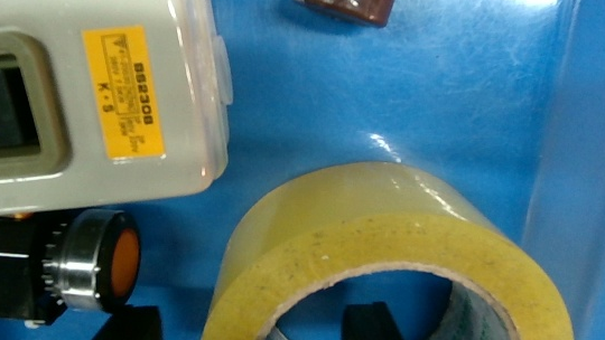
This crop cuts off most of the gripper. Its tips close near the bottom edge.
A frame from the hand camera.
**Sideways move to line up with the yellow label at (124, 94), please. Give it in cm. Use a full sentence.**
The sideways correction needed to align the end effector with the yellow label at (124, 94) is 2.6 centimeters to the left.

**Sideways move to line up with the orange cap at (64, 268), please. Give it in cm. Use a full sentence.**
The sideways correction needed to align the end effector with the orange cap at (64, 268) is 5.9 centimeters to the left.

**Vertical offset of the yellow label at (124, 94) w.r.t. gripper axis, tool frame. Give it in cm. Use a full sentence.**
In the eye-in-hand camera, the up/down gap between the gripper's aim and the yellow label at (124, 94) is 8.4 centimeters up.

